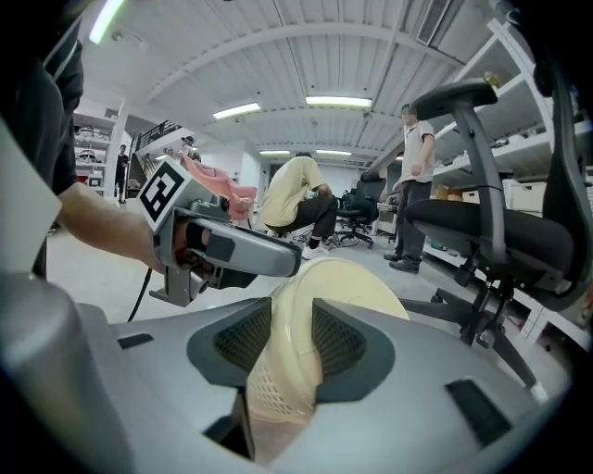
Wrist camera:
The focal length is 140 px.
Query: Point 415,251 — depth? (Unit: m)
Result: Roughly 0.933 m from the viewpoint.
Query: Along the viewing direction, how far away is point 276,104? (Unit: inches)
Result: That's 104.6 in.
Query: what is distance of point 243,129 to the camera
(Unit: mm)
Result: Around 3870 mm.
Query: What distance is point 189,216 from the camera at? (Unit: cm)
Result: The camera is 11.3 cm from point 189,216.
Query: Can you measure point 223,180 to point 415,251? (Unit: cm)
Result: Roughly 171.5 cm in a straight line.
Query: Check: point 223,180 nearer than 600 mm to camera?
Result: Nope
